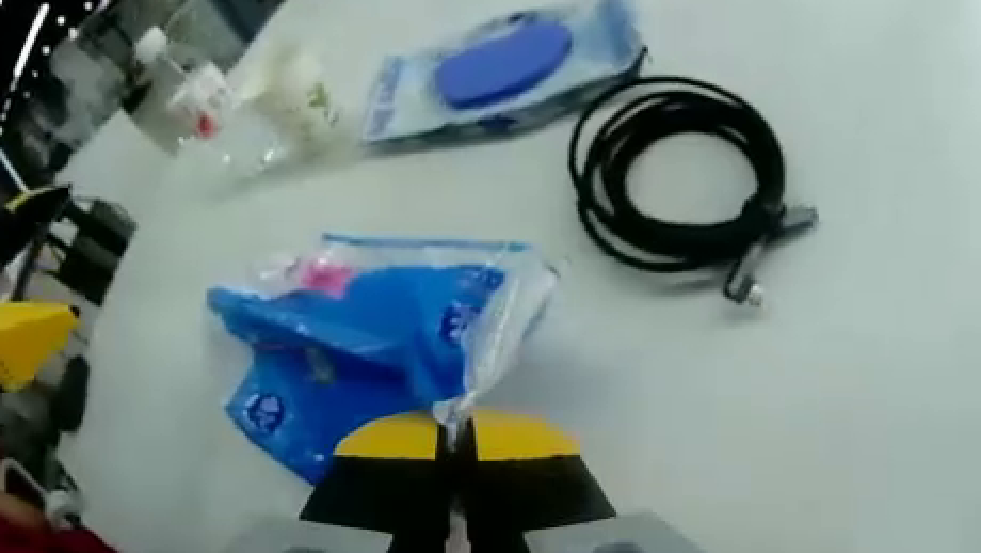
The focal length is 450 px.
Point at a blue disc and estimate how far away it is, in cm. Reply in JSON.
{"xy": [502, 67], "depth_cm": 30.2}
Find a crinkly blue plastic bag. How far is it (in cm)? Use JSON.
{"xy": [365, 329], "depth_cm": 12.6}
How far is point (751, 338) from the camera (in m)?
0.145
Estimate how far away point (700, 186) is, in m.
0.193
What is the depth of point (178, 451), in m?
0.251
